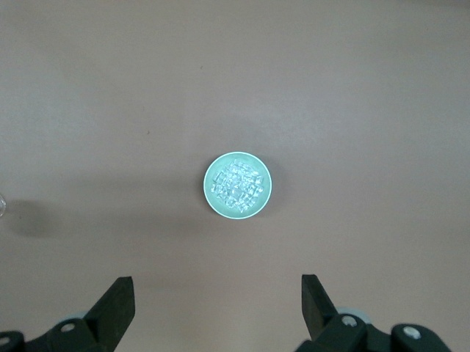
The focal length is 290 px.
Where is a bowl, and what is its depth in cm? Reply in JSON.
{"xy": [212, 192], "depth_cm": 59.3}
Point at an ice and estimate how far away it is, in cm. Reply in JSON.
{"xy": [239, 182], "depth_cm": 59.9}
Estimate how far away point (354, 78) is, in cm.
60.2
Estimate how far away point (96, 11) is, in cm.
57.7
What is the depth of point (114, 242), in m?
0.628
